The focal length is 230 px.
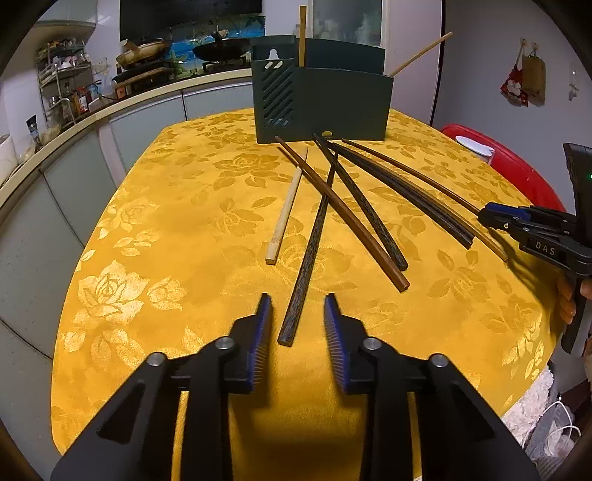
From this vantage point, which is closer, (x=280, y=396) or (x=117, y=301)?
(x=280, y=396)

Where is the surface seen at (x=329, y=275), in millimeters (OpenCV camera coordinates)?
(22, 19, 146)

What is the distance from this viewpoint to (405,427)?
0.040 m

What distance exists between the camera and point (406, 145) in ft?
1.065

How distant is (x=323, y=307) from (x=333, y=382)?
4.4cm

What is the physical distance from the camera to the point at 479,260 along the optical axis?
151 millimetres

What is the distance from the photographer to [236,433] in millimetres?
78

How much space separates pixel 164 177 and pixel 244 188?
0.125 m

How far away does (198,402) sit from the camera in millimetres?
49

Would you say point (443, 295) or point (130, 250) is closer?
point (443, 295)

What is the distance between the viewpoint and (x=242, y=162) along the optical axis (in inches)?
10.38

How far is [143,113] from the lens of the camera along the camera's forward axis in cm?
68.3

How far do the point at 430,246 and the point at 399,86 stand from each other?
0.877m

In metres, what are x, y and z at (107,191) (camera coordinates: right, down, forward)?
(-0.868, -0.251, 0.761)

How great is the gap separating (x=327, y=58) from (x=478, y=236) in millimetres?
313

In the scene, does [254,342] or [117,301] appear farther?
[117,301]

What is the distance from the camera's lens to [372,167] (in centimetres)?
24.6
